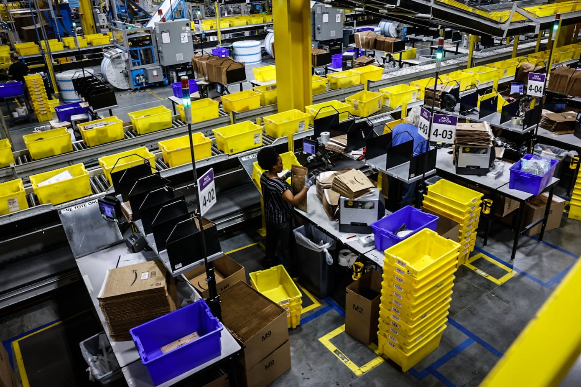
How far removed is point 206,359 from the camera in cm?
346

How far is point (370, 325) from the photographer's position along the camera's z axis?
15.6 feet

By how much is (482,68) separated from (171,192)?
8.06 m

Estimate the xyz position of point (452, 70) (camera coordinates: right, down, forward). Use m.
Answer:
(4.18, -3.17, 11.14)

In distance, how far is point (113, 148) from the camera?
7.24 m

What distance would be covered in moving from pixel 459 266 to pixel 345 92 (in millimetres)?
4951

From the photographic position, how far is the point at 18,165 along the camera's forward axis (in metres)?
6.50

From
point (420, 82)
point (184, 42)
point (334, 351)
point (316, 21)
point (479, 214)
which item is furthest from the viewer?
point (316, 21)

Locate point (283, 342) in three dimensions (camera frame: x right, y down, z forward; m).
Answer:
(-0.07, 1.51, 4.38)

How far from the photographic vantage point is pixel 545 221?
21.1 feet

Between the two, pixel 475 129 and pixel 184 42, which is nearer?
pixel 475 129

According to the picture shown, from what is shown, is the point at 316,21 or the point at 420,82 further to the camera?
the point at 316,21

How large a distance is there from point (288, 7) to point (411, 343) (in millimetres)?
5641

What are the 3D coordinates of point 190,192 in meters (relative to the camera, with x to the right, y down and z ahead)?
(-1.64, -0.01, 7.13)

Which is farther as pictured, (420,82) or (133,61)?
(133,61)

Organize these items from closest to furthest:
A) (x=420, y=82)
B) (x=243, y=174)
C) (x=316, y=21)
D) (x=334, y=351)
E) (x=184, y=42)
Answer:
(x=334, y=351) < (x=243, y=174) < (x=420, y=82) < (x=184, y=42) < (x=316, y=21)

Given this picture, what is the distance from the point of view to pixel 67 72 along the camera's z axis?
1337cm

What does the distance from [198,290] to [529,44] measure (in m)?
14.8

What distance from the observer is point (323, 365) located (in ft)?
15.3

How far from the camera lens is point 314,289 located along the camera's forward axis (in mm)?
5677

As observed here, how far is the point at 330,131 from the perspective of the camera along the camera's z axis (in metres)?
7.29

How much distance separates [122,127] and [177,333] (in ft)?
15.4

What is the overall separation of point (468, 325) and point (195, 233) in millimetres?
3415
